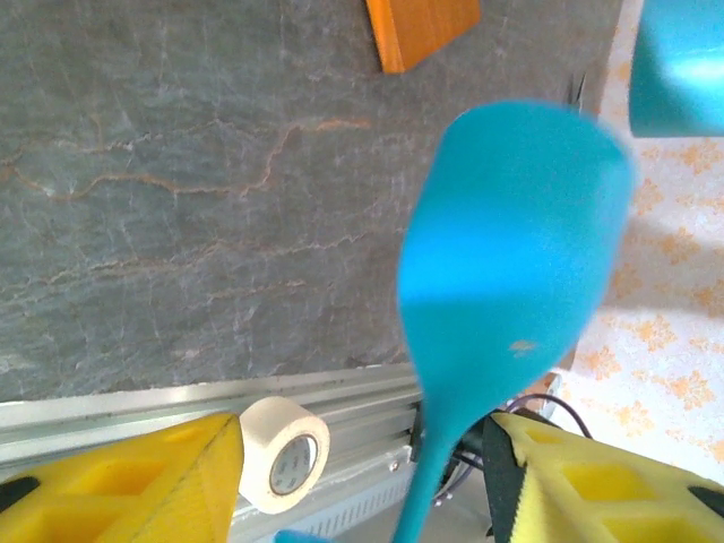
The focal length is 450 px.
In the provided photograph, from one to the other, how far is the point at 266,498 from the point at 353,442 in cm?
13.5

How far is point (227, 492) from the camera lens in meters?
0.087

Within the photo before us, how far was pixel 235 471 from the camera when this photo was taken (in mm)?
92

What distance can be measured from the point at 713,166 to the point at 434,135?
1.807 ft

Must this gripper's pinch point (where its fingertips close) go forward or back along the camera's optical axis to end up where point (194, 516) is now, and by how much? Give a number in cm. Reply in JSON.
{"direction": "back", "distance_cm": 2.1}

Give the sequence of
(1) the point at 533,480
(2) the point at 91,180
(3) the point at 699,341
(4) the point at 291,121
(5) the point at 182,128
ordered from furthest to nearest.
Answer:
(3) the point at 699,341
(4) the point at 291,121
(5) the point at 182,128
(2) the point at 91,180
(1) the point at 533,480

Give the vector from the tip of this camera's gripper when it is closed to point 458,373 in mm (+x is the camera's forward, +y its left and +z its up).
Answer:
(52, -32, 2)

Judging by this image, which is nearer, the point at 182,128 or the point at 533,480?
the point at 533,480

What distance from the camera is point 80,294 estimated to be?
0.206 metres

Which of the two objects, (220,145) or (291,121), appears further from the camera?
(291,121)

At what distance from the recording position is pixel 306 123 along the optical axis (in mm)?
285

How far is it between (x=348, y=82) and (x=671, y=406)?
27.60 inches

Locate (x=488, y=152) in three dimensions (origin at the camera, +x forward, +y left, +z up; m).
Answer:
(0.155, -0.046, 0.042)

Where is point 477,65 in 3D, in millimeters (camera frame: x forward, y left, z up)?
(430, -118, 202)

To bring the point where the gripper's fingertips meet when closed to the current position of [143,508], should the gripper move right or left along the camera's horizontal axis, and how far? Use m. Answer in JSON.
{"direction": "left", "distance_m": 0.030}

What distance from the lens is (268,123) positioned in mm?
264

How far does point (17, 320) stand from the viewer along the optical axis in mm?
189

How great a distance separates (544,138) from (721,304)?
696 millimetres

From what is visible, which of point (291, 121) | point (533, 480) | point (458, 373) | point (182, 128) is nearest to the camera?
point (533, 480)

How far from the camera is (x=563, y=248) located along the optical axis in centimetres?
13.9

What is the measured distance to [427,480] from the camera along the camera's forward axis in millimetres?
143

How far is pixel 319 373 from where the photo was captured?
1.138 feet

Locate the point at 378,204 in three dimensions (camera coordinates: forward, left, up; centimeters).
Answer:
(35.8, -1.8, 5.5)

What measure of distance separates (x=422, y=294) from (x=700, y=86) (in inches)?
5.55

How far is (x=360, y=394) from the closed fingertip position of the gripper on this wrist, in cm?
30.8

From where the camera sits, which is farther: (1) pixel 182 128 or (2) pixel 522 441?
(1) pixel 182 128

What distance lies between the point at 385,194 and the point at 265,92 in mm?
135
